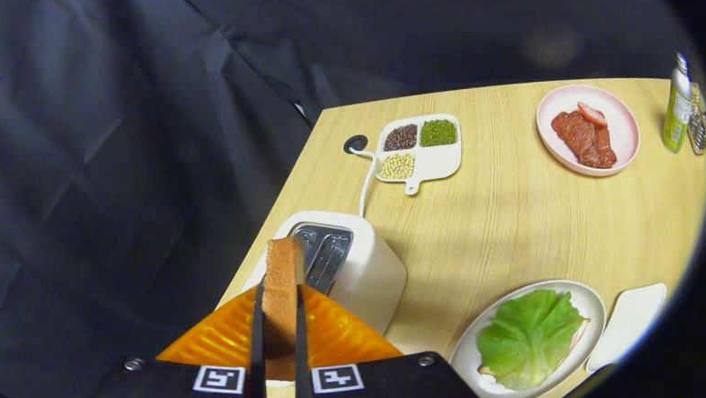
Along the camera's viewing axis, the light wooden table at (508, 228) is 382 mm out.
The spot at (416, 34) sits 605 mm from the camera.
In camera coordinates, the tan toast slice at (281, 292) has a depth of 131 mm.
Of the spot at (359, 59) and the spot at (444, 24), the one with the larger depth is the spot at (359, 59).
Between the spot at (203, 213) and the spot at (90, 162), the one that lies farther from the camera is the spot at (203, 213).
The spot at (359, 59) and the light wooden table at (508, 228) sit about 655 mm from each other.
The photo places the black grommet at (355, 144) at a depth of 646 mm.
